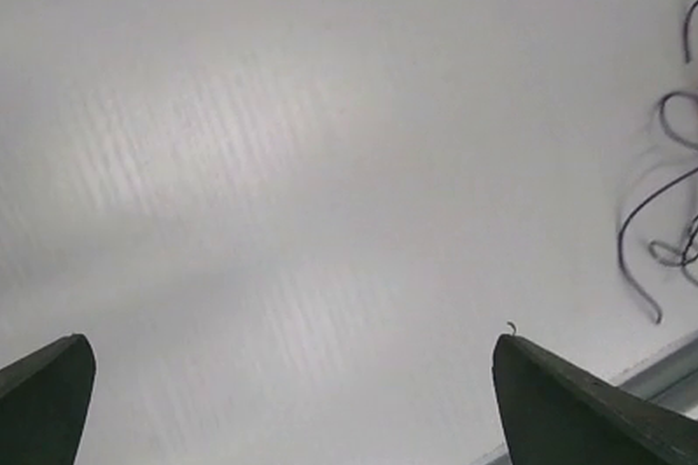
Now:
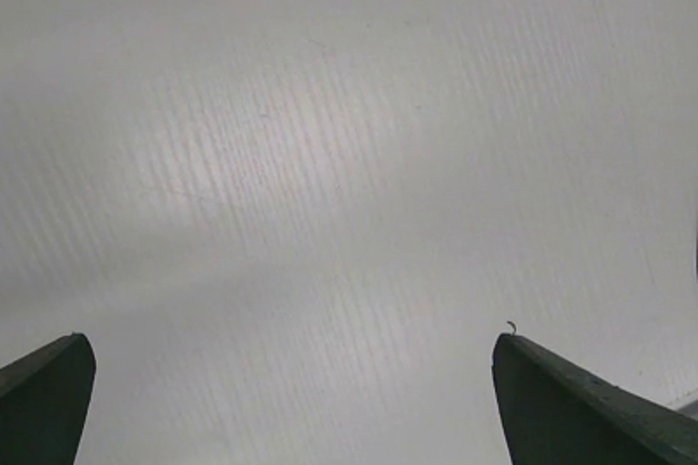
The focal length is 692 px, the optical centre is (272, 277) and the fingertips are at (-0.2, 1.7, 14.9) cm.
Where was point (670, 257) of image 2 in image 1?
[593, 247]
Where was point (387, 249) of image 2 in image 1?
[317, 250]
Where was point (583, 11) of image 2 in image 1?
[502, 10]
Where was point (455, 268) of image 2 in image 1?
[386, 264]
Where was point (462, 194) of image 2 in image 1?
[390, 194]
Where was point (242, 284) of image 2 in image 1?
[185, 287]
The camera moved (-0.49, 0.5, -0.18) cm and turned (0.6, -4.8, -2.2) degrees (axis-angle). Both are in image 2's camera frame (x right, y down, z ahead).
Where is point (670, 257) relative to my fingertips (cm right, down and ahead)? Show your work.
In image 1: (593, 247)
Lens distortion: too large to triangulate
Depth by eye ≈ 31.8 cm
Right of the camera ≈ 18.9 cm
Down from the camera ≈ -0.9 cm
From the fingertips = (right, down, depth) - fingertips = (18.9, -0.9, 31.8) - (-0.2, 1.7, 14.9) = (19.1, -2.6, 16.9) cm
Between the fingers? no
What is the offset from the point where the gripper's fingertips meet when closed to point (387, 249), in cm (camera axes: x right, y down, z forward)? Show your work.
In image 1: (317, 250)
Lens distortion: small, but the parallax is too slight for a reliable depth
Depth by eye ≈ 27.8 cm
Right of the camera = (x - centre x) * depth / focal length = (387 - 272) * 27.8 / 692 = 4.6 cm
Down from the camera = (y - centre y) * depth / focal length = (249 - 277) * 27.8 / 692 = -1.1 cm
From the fingertips = (right, down, depth) - fingertips = (4.6, -1.1, 27.8) - (-0.2, 1.7, 14.9) = (4.8, -2.8, 12.9) cm
Between the fingers? no
